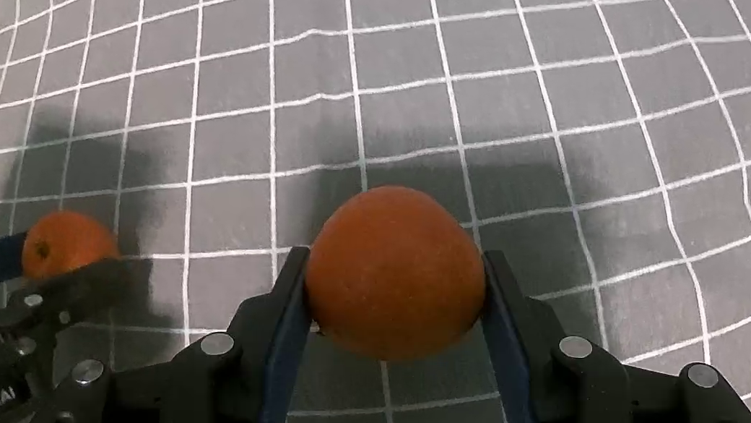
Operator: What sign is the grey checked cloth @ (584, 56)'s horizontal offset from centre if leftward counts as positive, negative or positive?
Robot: negative
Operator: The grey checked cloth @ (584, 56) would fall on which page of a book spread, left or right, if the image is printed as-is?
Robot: right
